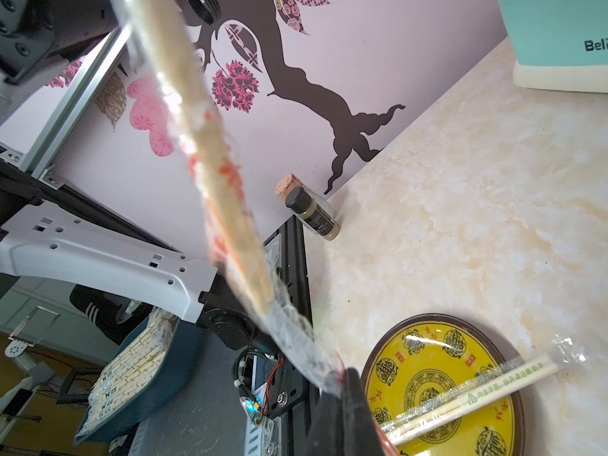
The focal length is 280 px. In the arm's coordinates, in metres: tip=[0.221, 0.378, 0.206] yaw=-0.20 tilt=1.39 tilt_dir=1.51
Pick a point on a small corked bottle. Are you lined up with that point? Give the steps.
Small corked bottle: pixel (299, 201)
Going straight down, the gripper lands: below the image
Gap right in the image ≈ -0.160 m
Gap up in the image ≈ 0.345 m
Image right, in the arm's axes = (cos(yaw), sin(yaw)) = (cos(-0.20), sin(-0.20)) = (0.980, -0.199)
Image up, in the arm's axes = (-sin(yaw), cos(yaw)) = (0.199, 0.980)
Move = gap right × image right + gap up × image up = -0.160 × (0.980, -0.199) + 0.345 × (0.199, 0.980) = (-0.088, 0.370) m
Target = tip + move = (0.221, 0.378) + (-0.088, 0.370) = (0.133, 0.748) m
Length of the move = √((-0.088)² + 0.370²) = 0.380 m
Lined up (within 0.02 m)? 0.380 ≥ 0.02, so no
